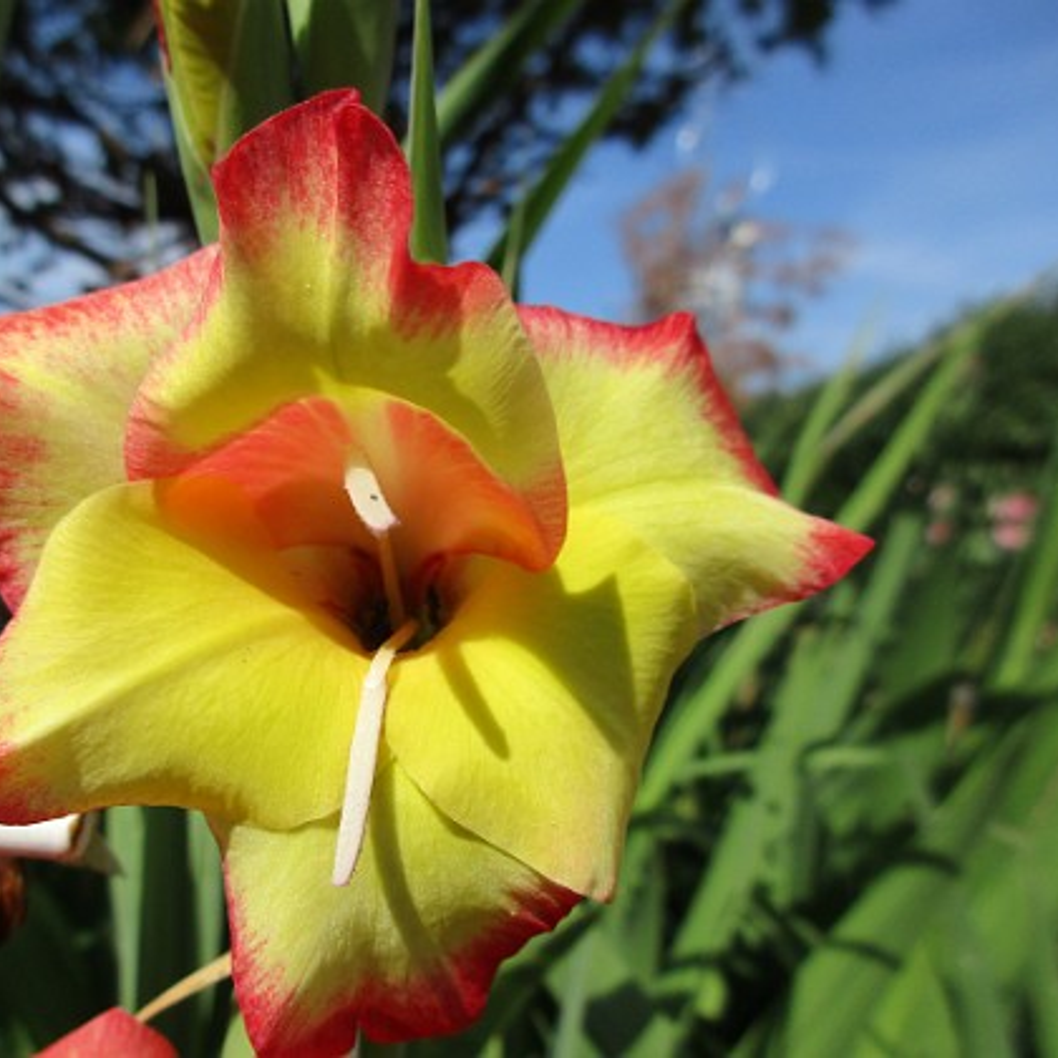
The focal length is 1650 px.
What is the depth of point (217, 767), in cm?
14.1
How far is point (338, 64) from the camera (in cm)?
16.8
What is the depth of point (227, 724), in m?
0.144
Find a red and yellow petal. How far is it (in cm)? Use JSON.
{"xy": [343, 311], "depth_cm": 14.2}
